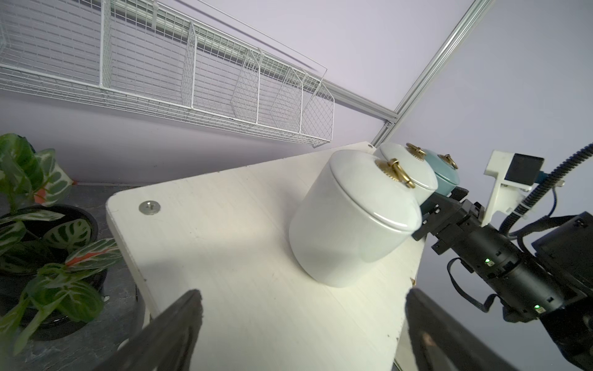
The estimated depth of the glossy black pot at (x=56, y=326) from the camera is 28.6 cm.
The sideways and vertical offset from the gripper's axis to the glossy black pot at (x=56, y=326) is 33.4 cm to the left and 20.6 cm down.
